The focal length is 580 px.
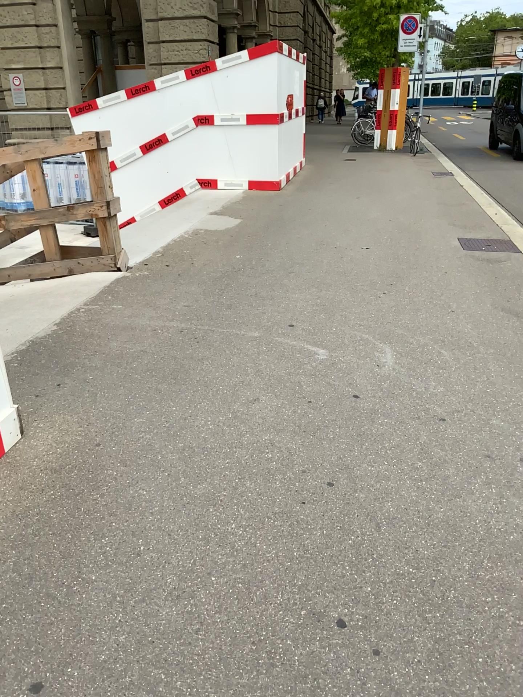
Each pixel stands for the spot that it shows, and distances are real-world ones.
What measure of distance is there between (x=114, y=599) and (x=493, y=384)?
7.10ft

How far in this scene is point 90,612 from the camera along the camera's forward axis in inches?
66.1

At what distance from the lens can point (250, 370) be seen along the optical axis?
3131 millimetres

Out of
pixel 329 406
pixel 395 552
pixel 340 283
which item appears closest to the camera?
pixel 395 552

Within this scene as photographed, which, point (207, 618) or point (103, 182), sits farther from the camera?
point (103, 182)

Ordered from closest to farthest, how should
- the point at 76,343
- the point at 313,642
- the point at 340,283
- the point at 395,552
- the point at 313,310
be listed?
1. the point at 313,642
2. the point at 395,552
3. the point at 76,343
4. the point at 313,310
5. the point at 340,283

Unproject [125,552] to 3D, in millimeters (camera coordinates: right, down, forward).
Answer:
(-450, 676, 1897)

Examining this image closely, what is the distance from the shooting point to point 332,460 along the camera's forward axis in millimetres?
2385

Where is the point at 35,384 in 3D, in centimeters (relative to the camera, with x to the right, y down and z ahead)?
(-117, 19, 298)

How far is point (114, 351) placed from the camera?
3352 mm

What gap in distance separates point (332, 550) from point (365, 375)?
131 cm

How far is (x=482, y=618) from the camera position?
5.48 ft

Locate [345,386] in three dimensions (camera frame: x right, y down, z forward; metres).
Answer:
(0.43, 0.21, 2.96)

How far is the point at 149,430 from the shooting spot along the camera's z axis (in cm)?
259

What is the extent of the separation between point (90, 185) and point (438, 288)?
9.44ft

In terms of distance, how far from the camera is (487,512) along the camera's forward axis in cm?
210

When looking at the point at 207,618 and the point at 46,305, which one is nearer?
the point at 207,618

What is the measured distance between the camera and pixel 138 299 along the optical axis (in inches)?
165

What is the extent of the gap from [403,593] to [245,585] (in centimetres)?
48

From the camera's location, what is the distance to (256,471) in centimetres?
232

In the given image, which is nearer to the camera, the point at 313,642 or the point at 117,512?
the point at 313,642

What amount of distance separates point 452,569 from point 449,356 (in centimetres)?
167

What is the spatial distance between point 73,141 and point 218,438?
3.14 meters
